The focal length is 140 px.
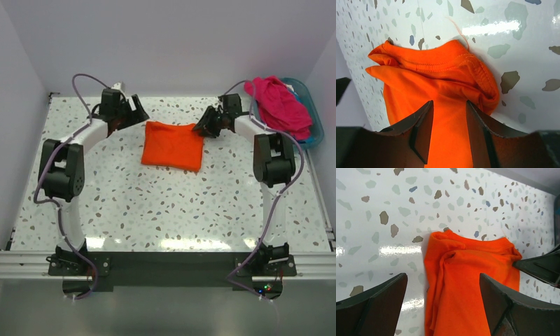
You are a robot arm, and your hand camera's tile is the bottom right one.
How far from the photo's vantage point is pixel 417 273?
23.1 cm

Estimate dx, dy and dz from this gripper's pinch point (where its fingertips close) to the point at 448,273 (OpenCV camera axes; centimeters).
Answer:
(0.4, 1.1, 8.6)

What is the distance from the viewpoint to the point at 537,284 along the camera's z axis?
424 mm

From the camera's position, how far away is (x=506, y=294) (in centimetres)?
8.7

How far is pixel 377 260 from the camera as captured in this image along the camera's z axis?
20.1 cm

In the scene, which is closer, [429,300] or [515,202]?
[429,300]

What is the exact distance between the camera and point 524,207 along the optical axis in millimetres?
390

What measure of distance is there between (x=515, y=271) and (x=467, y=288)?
0.153m

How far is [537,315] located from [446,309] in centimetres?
18.6

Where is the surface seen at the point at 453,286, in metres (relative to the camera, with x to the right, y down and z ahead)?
(0.006, 0.057, 0.232)

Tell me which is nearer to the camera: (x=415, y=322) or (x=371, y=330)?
(x=371, y=330)

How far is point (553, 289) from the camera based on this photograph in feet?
1.572

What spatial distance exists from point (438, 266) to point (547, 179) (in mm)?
443

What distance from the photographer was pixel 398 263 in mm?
215

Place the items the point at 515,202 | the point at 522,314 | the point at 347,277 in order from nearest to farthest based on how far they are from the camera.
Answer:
1. the point at 522,314
2. the point at 347,277
3. the point at 515,202

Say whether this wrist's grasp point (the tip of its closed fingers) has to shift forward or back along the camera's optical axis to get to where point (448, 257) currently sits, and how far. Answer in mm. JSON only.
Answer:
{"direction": "forward", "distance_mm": 86}

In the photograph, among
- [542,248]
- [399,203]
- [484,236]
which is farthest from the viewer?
[542,248]

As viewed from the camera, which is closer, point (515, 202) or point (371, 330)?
point (371, 330)

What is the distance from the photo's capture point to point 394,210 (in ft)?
0.699

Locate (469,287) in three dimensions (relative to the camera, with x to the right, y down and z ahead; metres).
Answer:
(0.034, 0.063, 0.248)

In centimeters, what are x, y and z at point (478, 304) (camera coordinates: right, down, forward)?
(5.3, 9.7, 25.5)

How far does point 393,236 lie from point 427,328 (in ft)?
0.544

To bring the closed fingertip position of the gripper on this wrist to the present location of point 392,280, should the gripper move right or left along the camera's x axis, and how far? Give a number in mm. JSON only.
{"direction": "left", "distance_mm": 42}

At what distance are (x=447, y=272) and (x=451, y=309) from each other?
6.0cm

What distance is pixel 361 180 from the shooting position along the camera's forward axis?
191 millimetres

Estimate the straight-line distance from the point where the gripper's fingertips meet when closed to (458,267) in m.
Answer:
0.098

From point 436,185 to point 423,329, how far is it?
25.9cm
